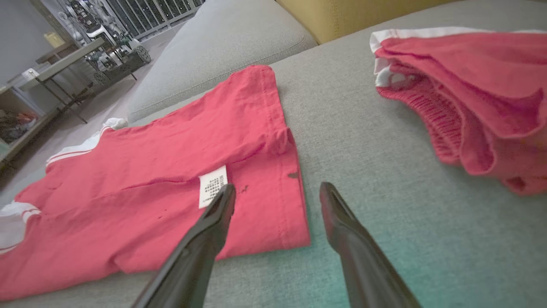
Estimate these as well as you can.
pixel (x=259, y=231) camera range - 13.3 cm.
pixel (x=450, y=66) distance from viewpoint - 11.0 cm.
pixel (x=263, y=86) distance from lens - 24.5 cm.
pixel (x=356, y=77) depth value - 22.5 cm.
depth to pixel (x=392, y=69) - 15.5 cm.
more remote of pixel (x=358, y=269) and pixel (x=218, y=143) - Pixel (x=218, y=143).
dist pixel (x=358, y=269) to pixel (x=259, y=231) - 8.0 cm.
